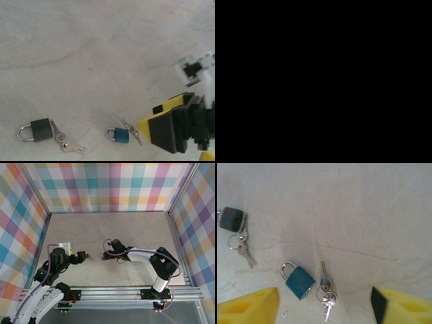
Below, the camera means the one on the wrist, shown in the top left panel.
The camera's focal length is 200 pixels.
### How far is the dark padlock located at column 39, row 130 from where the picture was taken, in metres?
0.29 metres

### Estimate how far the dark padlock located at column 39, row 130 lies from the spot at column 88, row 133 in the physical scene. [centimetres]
8 centimetres

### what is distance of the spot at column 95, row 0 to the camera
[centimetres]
53 centimetres

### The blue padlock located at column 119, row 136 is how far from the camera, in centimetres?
34 centimetres

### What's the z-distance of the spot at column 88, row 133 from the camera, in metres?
0.34 metres

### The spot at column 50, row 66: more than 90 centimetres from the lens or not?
no

